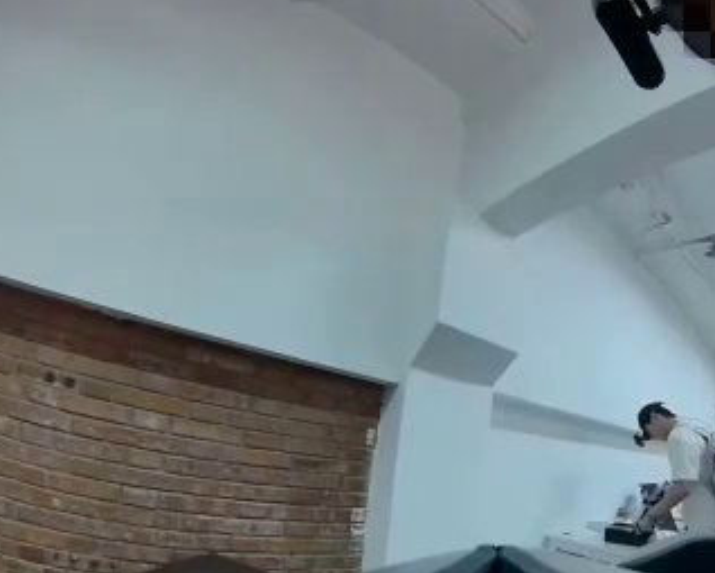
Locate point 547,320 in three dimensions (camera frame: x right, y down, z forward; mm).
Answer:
(1000, 146, 1624)

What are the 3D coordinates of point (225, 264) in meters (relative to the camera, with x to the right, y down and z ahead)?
(-0.407, -0.077, 1.129)

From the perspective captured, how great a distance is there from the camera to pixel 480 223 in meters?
1.33

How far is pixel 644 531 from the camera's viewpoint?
978 mm

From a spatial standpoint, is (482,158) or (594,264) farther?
(594,264)

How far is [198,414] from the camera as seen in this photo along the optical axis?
107.2 centimetres

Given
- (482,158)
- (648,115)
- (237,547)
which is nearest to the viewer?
(648,115)

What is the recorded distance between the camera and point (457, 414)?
1.18 m

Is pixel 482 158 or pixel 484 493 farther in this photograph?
pixel 482 158

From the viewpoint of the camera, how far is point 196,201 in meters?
1.16

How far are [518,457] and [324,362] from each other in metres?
1.09

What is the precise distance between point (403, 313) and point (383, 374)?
0.817ft

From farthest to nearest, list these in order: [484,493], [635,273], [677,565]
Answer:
[635,273] > [484,493] > [677,565]

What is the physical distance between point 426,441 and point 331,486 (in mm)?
385

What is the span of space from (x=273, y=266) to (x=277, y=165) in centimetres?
38.5

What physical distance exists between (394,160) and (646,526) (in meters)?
2.23

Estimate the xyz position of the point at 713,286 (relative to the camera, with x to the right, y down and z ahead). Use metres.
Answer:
(3.387, -0.256, 2.172)

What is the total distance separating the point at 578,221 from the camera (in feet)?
6.72

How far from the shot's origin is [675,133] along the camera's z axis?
68.9cm

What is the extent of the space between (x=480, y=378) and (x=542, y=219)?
699 millimetres

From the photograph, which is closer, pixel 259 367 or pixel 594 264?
pixel 259 367

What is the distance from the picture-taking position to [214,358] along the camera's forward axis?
1149 millimetres

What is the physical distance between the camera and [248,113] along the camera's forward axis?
4.340 feet
